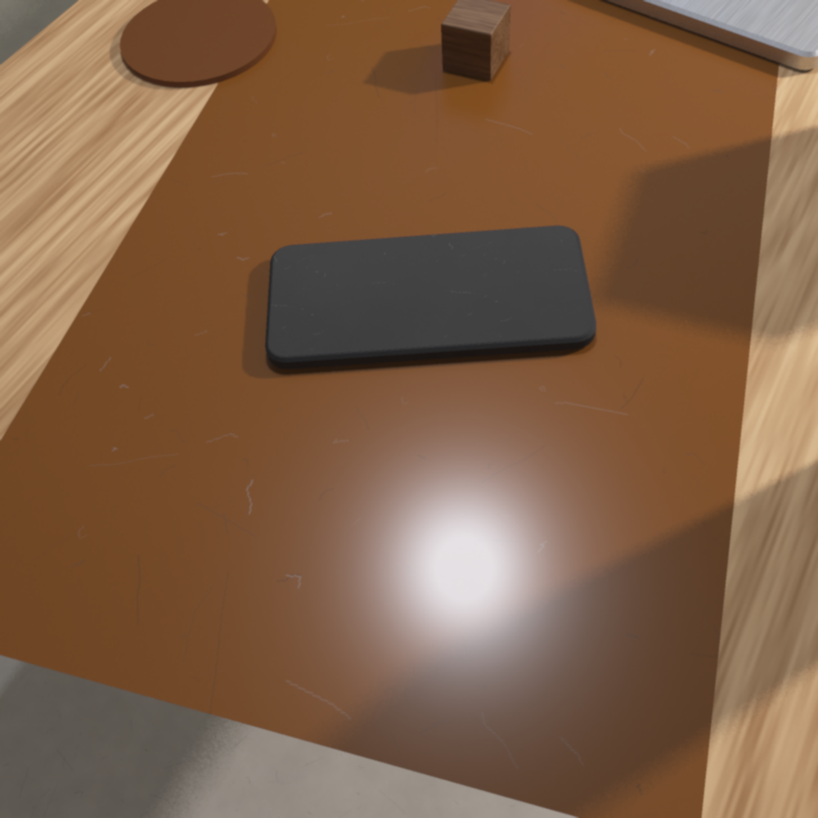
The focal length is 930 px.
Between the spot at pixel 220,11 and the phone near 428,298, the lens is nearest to the phone near 428,298.
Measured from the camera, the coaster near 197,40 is 22.1 inches away.
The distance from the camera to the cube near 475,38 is 20.1 inches.
